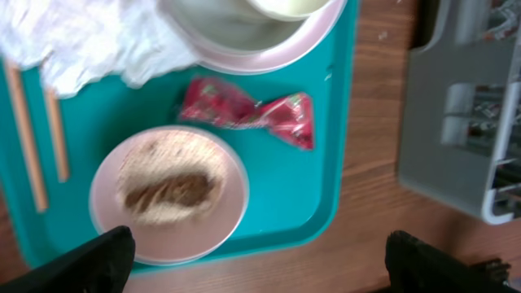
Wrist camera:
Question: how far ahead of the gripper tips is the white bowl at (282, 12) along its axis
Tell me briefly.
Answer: Roughly 105 millimetres.

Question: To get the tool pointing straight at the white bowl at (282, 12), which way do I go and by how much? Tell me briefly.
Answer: Go 14 millimetres to the right and 75 millimetres up.

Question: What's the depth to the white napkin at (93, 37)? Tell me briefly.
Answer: Close to 177 millimetres.

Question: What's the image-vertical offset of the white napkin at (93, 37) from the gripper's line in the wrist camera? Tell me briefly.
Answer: Around 61 millimetres up, I think.

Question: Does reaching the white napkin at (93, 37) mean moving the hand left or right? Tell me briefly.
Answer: It's left for the white napkin at (93, 37).

